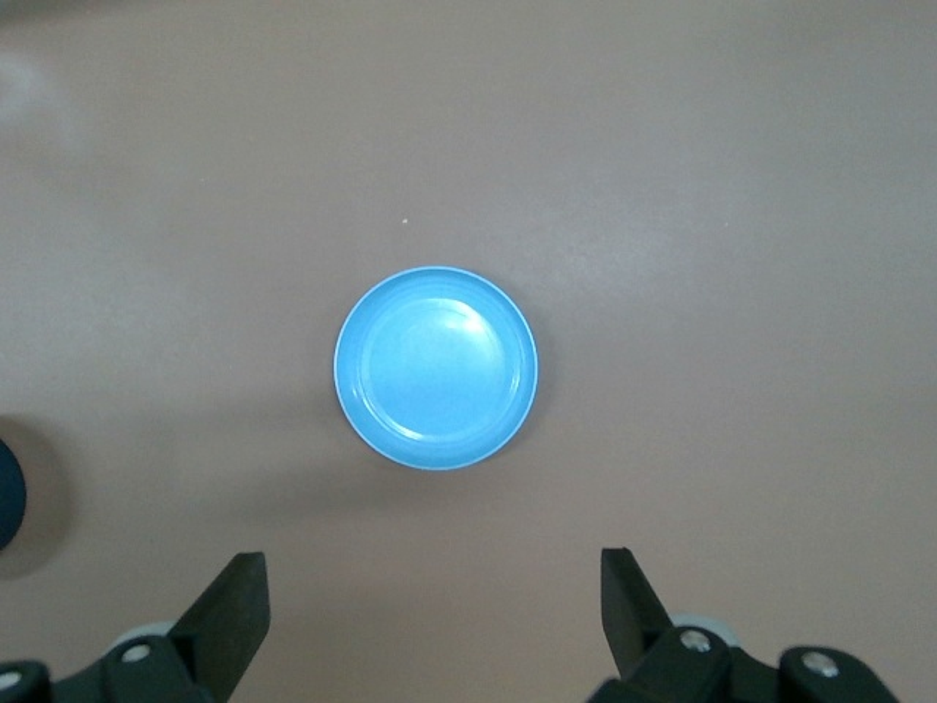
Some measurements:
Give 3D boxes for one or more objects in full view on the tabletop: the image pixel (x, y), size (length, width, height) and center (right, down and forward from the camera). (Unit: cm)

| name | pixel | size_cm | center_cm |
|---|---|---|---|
| blue plate | [435, 368] | [19.4, 19.1, 2.0] | [-3.2, 1.6, 56.3] |

